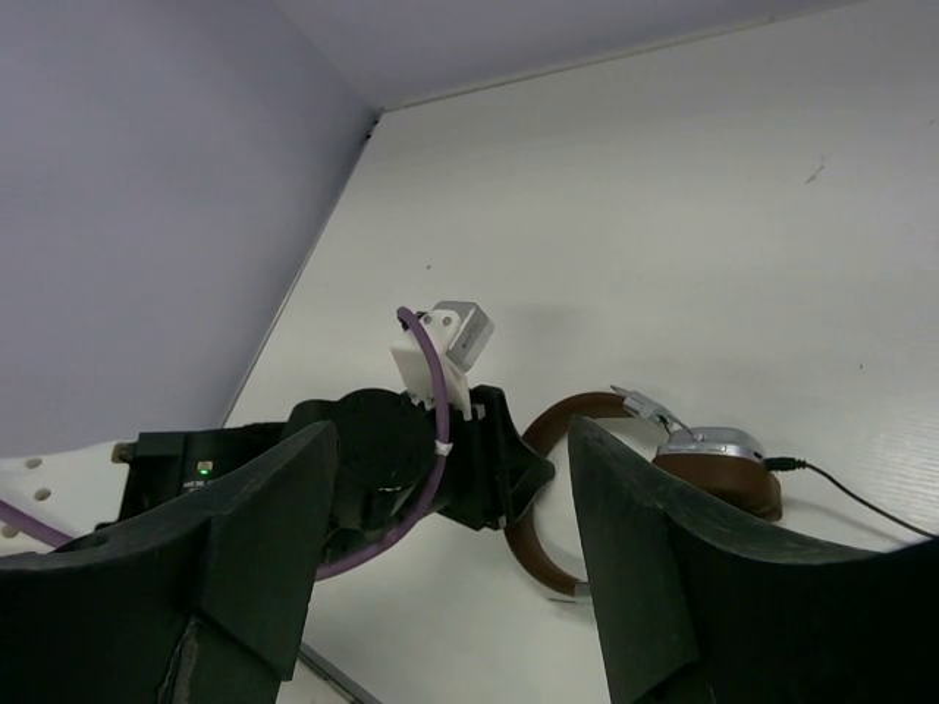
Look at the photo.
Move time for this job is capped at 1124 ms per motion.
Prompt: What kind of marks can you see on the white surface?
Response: A few small dark specks and scuffs

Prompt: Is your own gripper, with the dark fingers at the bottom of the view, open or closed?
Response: Open

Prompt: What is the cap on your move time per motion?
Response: 1124 ms

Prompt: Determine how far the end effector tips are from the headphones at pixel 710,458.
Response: 24.1 cm

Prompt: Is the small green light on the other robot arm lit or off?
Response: Lit

